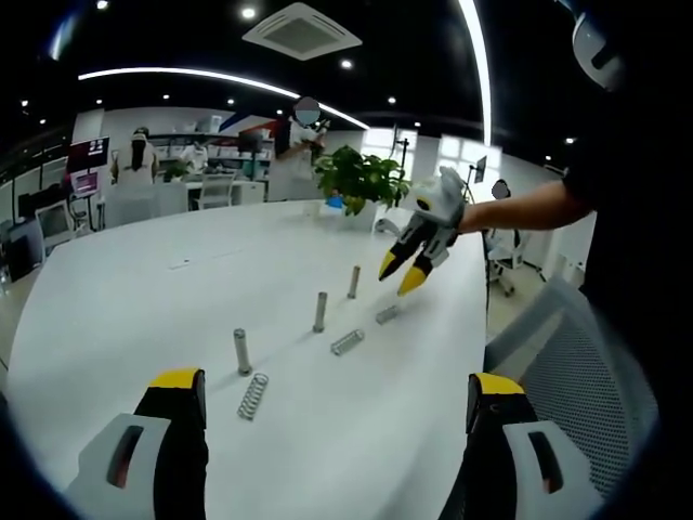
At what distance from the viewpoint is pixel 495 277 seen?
9.587 ft

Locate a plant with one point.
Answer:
(357, 174)

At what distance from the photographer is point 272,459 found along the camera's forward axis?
0.13 meters

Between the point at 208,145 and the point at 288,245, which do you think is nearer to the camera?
the point at 288,245

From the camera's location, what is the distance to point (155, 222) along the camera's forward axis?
2.281 feet

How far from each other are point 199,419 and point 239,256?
0.49 meters

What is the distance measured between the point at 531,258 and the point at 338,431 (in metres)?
5.48

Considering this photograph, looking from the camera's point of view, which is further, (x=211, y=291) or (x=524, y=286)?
(x=524, y=286)

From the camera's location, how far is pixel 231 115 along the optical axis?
388.5 cm

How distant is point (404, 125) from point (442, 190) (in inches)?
217.25

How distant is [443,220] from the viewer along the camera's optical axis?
307mm

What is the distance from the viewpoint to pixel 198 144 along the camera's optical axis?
3535mm

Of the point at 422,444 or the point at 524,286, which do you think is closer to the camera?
the point at 422,444

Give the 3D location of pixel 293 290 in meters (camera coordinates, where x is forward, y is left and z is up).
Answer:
(0.397, 0.085, -0.040)

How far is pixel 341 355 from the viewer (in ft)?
0.88

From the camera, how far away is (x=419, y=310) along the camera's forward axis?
392 millimetres

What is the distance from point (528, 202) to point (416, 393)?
0.35 m

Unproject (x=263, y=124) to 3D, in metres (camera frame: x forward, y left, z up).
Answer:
(4.519, 1.900, 3.481)
